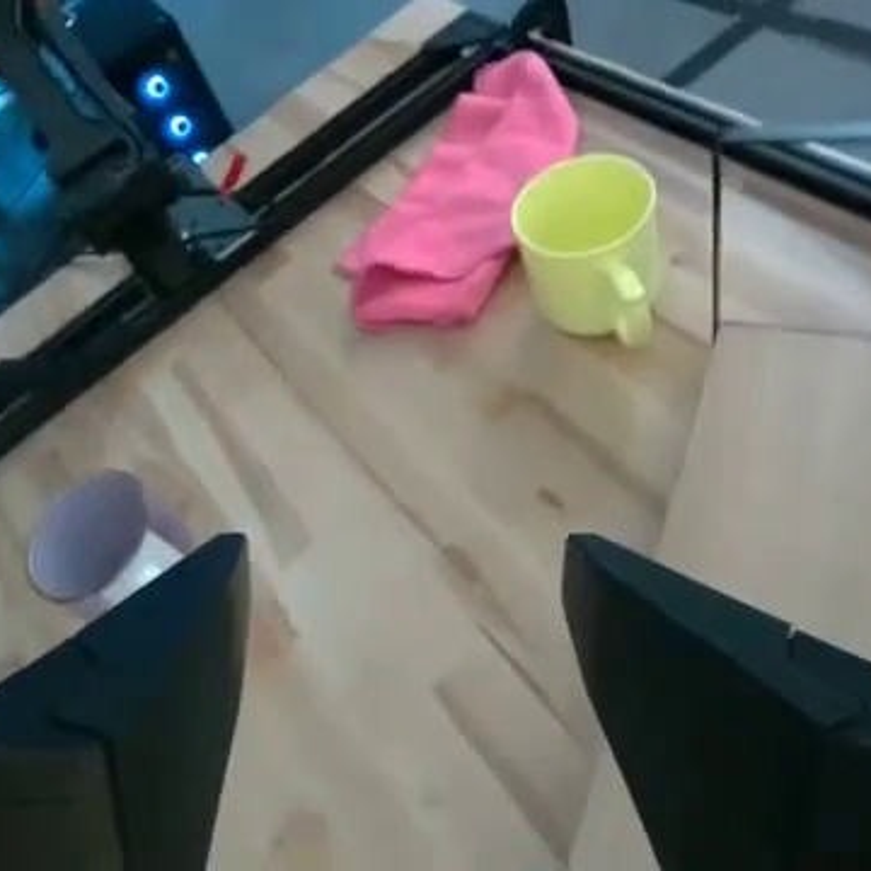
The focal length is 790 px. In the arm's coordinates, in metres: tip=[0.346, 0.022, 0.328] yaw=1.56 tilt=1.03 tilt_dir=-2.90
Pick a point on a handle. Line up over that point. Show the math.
Handle: pixel (632, 315)
Going straight down, the gripper lands at: (649, 864)
Gap right in the picture ≈ 0.053 m, ignoring height (the point only appears left of the landing spot because of the viewpoint)
Gap up in the picture ≈ 0.294 m
Picture right, in the arm's axes = (cos(yaw), sin(yaw)) = (cos(1.56), sin(1.56)) = (0.011, 1.000)
Picture up, in the arm's axes = (-sin(yaw), cos(yaw)) = (-1.000, 0.011)
Move = gap right × picture right + gap up × picture up = 0.053 × (0.011, 1.000) + 0.294 × (-1.000, 0.011) = (-0.293, 0.056) m
Goal = tip + move = (0.346, 0.022) + (-0.293, 0.056) = (0.053, 0.078) m
Distance to move = √((-0.293)² + 0.056²) = 0.298 m
Lined up to begin with (within 0.02 m)? 0.298 ≥ 0.02, so no
